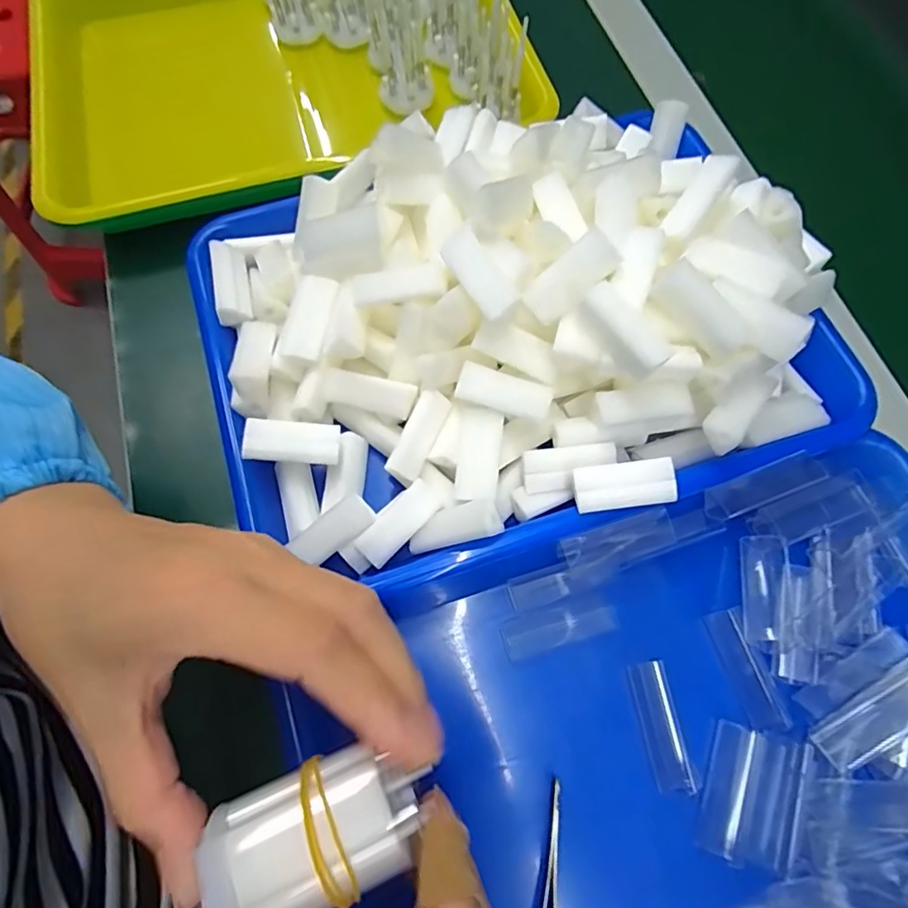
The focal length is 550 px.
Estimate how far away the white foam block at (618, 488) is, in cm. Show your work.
Edges: (573, 492), (676, 478)
Physical span: about 4.9 cm
Span in pixels = sqrt((676 - 573)^2 + (492 - 478)^2) = 104 px
Depth = focal length * physical span / span in pixels = 550 * 4.9 / 104 = 25.9 cm
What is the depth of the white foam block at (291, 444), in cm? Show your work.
Edges: (243, 437), (340, 445)
Physical span: about 4.8 cm
Span in pixels = sqrt((340 - 243)^2 + (445 - 437)^2) = 97 px
Depth = focal length * physical span / span in pixels = 550 * 4.8 / 97 = 27.2 cm
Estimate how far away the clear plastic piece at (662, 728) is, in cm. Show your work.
Edges: (641, 662), (680, 792)
Physical span: about 6.3 cm
Span in pixels = sqrt((680 - 641)^2 + (792 - 662)^2) = 136 px
Depth = focal length * physical span / span in pixels = 550 * 6.3 / 136 = 25.5 cm
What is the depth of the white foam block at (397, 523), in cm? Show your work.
Edges: (433, 487), (364, 557)
Physical span: about 4.8 cm
Span in pixels = sqrt((433 - 364)^2 + (557 - 487)^2) = 98 px
Depth = focal length * physical span / span in pixels = 550 * 4.8 / 98 = 26.9 cm
